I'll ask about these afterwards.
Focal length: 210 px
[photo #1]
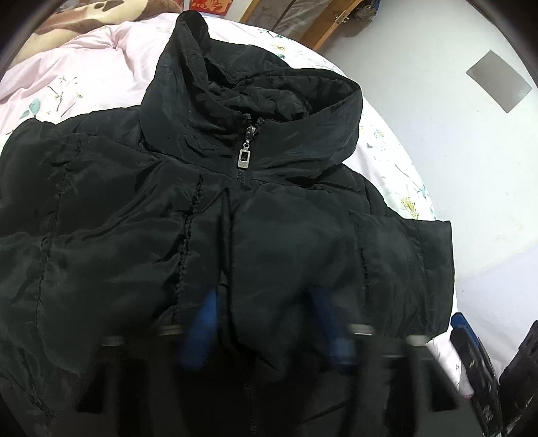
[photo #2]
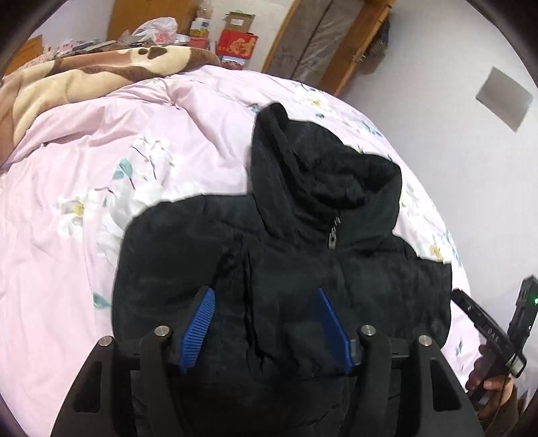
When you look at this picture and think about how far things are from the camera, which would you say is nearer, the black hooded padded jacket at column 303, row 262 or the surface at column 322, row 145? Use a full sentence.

Of the black hooded padded jacket at column 303, row 262 and the surface at column 322, row 145, nearest the camera position is the black hooded padded jacket at column 303, row 262.

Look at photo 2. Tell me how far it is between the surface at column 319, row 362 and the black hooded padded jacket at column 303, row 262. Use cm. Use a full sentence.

The straight-line distance between the surface at column 319, row 362 and the black hooded padded jacket at column 303, row 262 is 10.5cm.

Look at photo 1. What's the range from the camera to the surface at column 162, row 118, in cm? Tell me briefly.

The depth of the surface at column 162, row 118 is 15.0cm.

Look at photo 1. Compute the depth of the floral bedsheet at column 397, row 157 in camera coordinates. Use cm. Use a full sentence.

The distance from the camera to the floral bedsheet at column 397, row 157 is 40.1cm.

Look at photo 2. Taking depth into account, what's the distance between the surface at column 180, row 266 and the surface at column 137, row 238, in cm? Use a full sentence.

A string stretched from the surface at column 180, row 266 to the surface at column 137, row 238 would measure 5.0cm.

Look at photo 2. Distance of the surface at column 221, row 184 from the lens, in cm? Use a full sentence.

The surface at column 221, row 184 lies at roughly 30.7cm from the camera.

